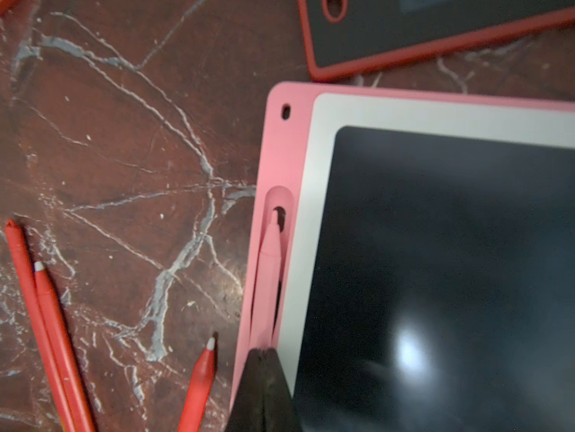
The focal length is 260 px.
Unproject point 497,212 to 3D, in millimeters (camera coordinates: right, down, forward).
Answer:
(61, -1, 84)

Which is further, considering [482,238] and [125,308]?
[125,308]

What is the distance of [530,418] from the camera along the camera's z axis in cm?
9.1

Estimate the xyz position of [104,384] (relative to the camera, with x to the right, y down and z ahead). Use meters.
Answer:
(-0.088, 0.076, 0.118)

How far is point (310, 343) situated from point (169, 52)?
0.369 feet

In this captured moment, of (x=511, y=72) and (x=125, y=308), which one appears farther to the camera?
(x=125, y=308)

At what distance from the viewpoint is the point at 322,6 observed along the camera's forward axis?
0.082m

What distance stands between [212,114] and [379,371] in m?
0.103

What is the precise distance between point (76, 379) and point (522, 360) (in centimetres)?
17.9

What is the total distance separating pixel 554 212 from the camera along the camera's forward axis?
0.083 metres

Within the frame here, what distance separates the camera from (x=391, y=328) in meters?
0.091

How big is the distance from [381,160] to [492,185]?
3.1cm

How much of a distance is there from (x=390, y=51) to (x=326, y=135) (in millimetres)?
29

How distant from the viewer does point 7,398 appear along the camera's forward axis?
12.7cm

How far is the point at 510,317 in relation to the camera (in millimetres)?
88

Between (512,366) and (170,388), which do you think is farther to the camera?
(170,388)

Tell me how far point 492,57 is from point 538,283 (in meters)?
0.064

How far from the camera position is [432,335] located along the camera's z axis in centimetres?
9.0

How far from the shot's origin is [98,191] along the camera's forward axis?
10.5cm

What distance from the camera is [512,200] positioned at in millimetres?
83

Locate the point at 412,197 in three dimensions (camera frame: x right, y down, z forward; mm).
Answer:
(38, -5, 86)
